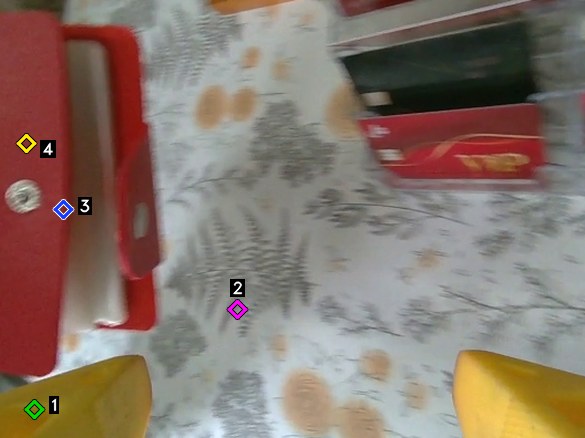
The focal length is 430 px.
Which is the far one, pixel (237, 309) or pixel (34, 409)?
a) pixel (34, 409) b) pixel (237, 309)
b
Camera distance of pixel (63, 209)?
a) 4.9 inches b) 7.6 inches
a
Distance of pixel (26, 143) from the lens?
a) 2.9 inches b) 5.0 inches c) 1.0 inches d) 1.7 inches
b
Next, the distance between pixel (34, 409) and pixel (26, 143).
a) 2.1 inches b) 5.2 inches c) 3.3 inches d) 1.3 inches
c
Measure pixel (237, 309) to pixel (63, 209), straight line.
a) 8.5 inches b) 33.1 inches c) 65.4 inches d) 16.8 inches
a
